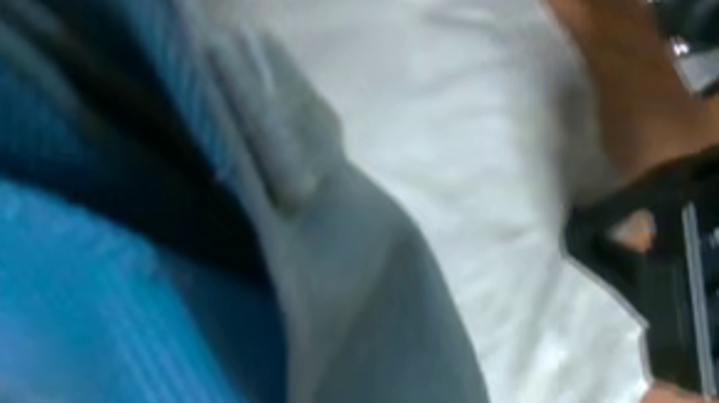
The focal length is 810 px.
The spot at pixel (670, 246) lies at roughly 21 centimeters from the camera.
The distance from the camera to the spot at pixel (646, 156) is 34 centimeters.
Taking the spot at pixel (3, 8) as the reference, the spot at pixel (591, 325) is farther away by 13 centimeters.
From the lens, the spot at pixel (537, 391) is about 32 centimeters away.
